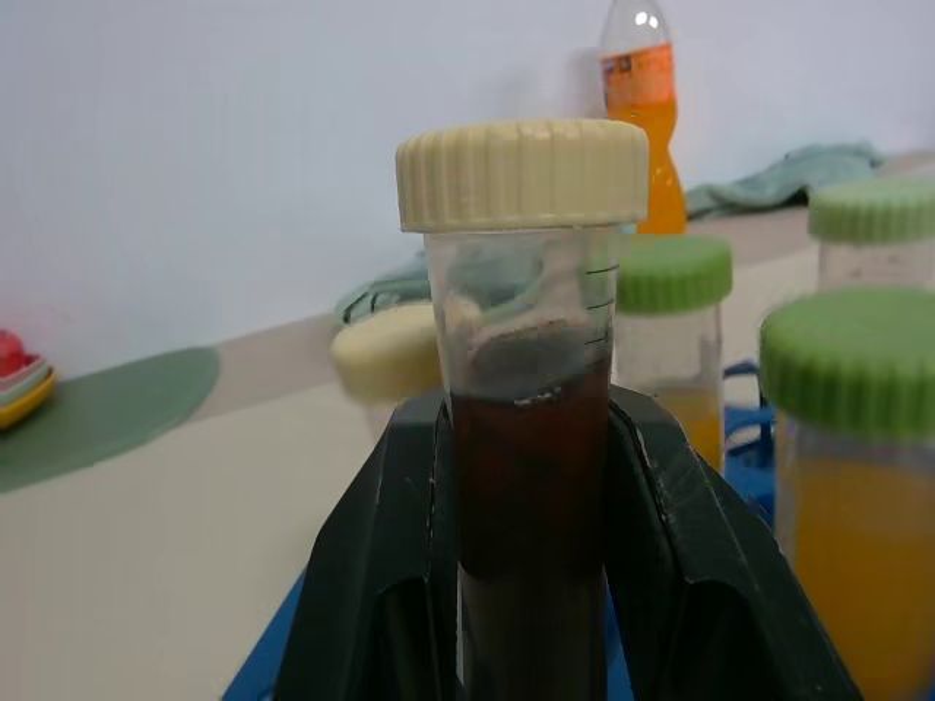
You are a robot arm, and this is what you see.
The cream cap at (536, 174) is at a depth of six centimetres.
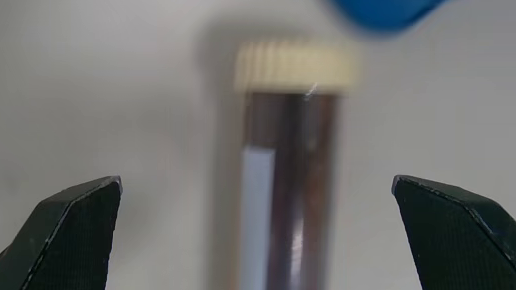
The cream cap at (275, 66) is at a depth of eleven centimetres.
